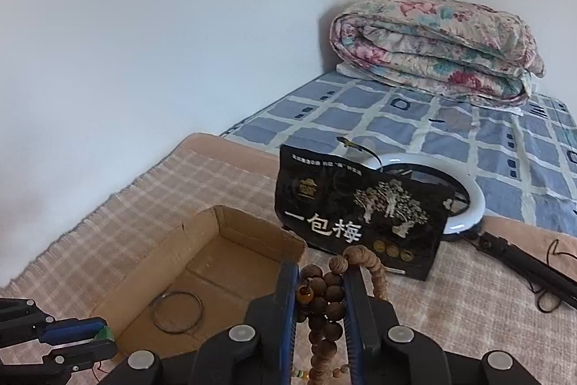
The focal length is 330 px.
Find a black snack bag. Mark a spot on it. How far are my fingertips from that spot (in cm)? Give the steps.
Where the fingertips would meet: pixel (317, 275), depth ≈ 12.9 cm
Black snack bag: pixel (336, 202), depth ≈ 43.7 cm
Forward = object depth - fingertip depth = 43.7 - 12.9 = 30.8 cm
Right of the fingertips ≈ 2.8 cm
Down from the fingertips ≈ -1.3 cm
Distance = sqrt(forward^2 + right^2 + down^2) = sqrt(30.8^2 + 2.8^2 + (-1.3)^2) = 31.0 cm
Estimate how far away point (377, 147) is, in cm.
73.9
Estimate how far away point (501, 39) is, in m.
0.822
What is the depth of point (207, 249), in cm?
46.7
